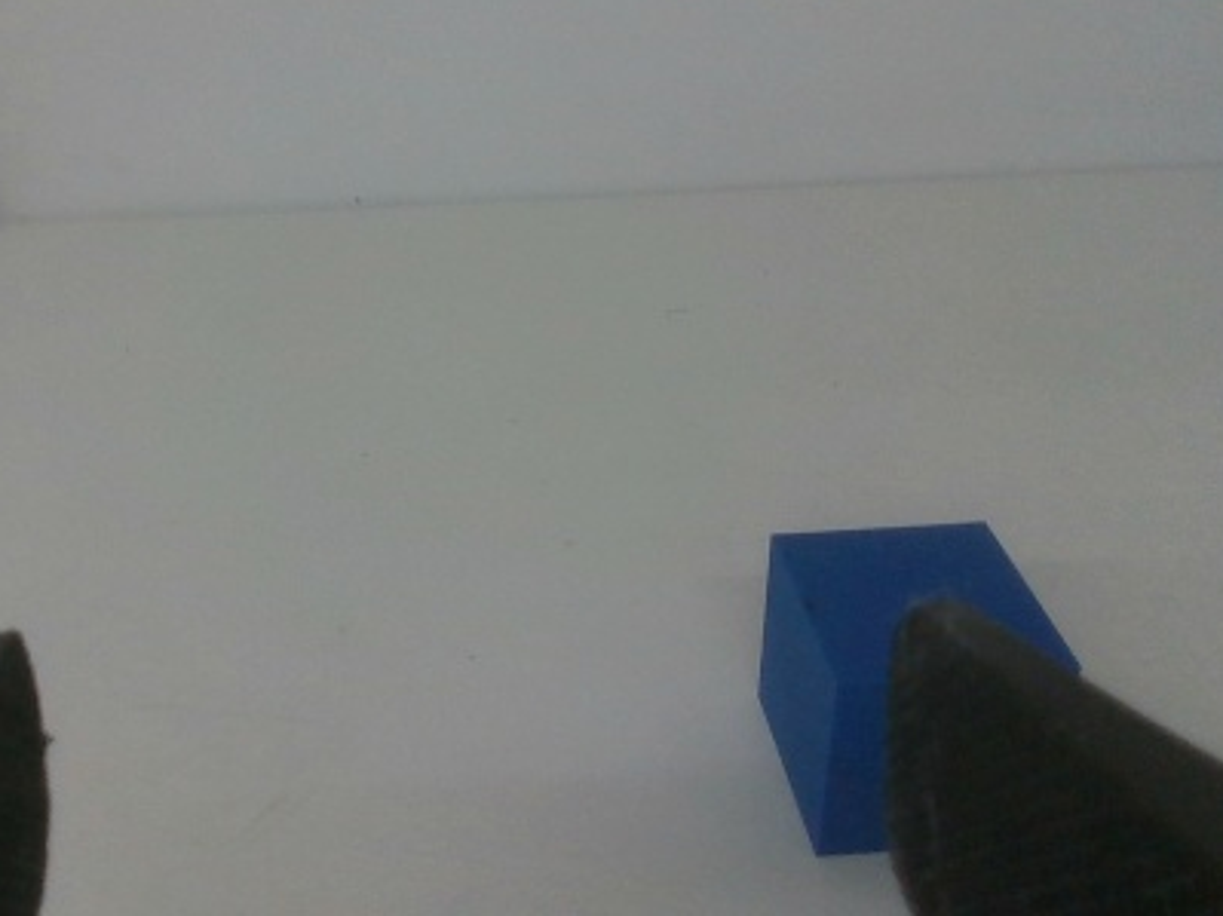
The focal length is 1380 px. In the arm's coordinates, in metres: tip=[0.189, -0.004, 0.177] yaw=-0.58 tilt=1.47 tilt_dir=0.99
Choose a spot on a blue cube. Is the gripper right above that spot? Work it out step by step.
Blue cube: pixel (850, 577)
Going straight down, the gripper lands: below the picture
Error right in the picture ≈ 0.083 m
Error up in the picture ≈ 0.157 m
Picture right, in the arm's axes = (cos(yaw), sin(yaw)) = (cos(-0.58), sin(-0.58)) = (0.836, -0.548)
Picture up, in the arm's axes = (-sin(yaw), cos(yaw)) = (0.548, 0.836)
Move = error right × picture right + error up × picture up = 0.083 × (0.836, -0.548) + 0.157 × (0.548, 0.836) = (0.155, 0.086) m
Target = tip + move = (0.189, -0.004) + (0.155, 0.086) = (0.344, 0.082) m
Length of the move = √(0.155² + 0.086²) = 0.177 m
Lined up (within 0.02 m)? 0.177 ≥ 0.02, so no
